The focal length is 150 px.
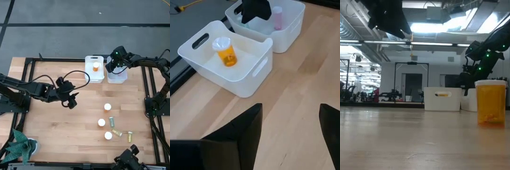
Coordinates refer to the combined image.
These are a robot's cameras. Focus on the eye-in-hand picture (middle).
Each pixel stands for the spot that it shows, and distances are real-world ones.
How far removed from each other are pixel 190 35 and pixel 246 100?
209.1 cm

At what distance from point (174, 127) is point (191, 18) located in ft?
7.983

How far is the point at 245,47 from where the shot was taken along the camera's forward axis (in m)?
0.431

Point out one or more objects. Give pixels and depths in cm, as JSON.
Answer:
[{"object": "pink bottle", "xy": [276, 17], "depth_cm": 44.7}, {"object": "upright orange bottle", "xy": [225, 51], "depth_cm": 38.0}]

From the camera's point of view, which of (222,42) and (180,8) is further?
(180,8)

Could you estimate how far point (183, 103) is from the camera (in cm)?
39.6

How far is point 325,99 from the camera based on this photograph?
1.067 ft

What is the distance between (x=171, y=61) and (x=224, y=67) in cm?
174.9

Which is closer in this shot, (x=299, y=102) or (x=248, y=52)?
(x=299, y=102)

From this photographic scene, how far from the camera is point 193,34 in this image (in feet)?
7.105

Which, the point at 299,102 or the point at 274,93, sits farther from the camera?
the point at 274,93

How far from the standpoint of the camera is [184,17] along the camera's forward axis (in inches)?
96.89

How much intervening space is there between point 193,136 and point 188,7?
2815 millimetres

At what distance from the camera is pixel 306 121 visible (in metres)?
0.307

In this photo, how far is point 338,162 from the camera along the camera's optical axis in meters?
0.073

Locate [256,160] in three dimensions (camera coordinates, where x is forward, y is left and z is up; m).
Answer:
(0.286, -0.003, -0.141)

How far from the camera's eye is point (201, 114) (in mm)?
367

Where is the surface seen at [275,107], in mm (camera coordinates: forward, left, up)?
(340, -46, -50)
